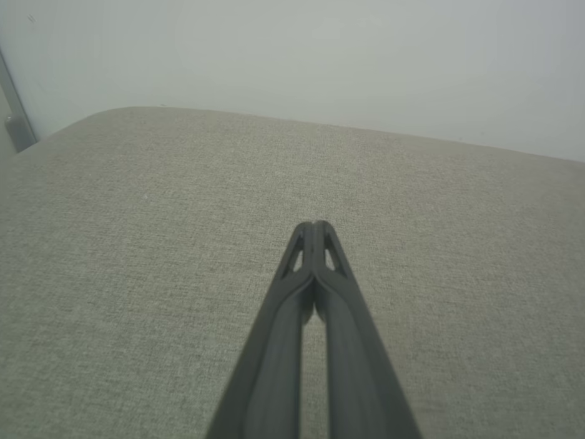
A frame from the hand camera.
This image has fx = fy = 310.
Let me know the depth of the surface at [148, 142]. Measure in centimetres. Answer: Depth: 38.2 cm.
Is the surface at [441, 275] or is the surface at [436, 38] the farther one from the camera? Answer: Probably the surface at [436, 38].
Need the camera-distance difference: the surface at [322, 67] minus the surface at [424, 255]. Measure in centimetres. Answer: 34.2 cm.
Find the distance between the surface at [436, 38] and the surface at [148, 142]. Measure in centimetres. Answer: Approximately 51.6 cm.
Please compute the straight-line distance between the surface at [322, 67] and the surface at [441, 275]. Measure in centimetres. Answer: Around 49.9 cm.
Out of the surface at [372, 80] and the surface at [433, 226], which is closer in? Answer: Going with the surface at [433, 226].
